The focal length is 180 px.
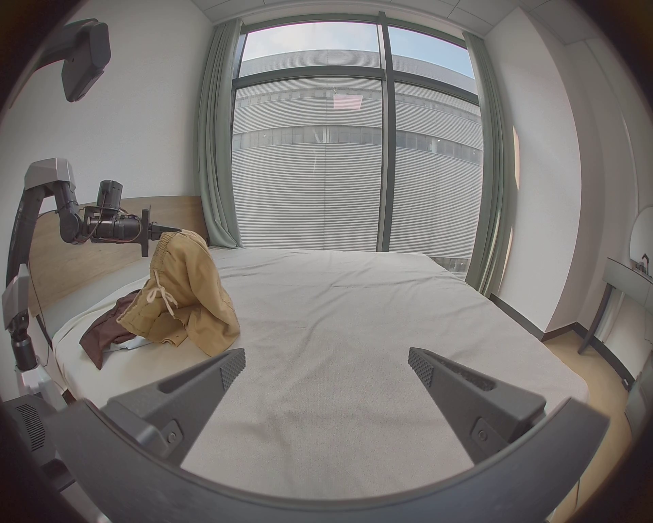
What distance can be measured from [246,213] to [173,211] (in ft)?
2.130

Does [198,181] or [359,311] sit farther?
[198,181]

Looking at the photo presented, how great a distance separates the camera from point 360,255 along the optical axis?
4.368ft

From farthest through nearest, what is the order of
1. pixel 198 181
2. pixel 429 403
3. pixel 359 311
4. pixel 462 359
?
pixel 198 181
pixel 359 311
pixel 462 359
pixel 429 403

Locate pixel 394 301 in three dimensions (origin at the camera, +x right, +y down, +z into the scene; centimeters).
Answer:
(27.9, 16.1, 68.5)

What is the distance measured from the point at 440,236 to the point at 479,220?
404 millimetres

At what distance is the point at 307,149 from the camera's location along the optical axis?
4.532 ft

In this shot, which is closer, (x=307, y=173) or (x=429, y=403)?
(x=429, y=403)

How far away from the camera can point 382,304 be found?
26.25 inches

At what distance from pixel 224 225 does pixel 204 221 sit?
0.235 m

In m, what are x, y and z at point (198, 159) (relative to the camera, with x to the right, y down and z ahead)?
(-1.107, -0.889, 1.188)

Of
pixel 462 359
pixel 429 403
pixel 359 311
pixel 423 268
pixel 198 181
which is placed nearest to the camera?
pixel 429 403

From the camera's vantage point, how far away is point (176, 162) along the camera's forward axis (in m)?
1.032

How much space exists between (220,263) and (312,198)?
0.923 meters

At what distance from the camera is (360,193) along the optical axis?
1.480 m

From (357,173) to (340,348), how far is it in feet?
4.671

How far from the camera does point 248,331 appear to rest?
0.495 meters

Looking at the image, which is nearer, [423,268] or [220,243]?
[423,268]

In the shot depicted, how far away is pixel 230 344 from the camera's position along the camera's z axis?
387mm

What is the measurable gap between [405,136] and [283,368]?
5.716ft

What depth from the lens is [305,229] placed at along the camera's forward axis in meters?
1.577

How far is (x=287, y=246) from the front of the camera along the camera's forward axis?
1616mm

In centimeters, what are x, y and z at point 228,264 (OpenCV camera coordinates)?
(-63.4, 1.3, 105.8)
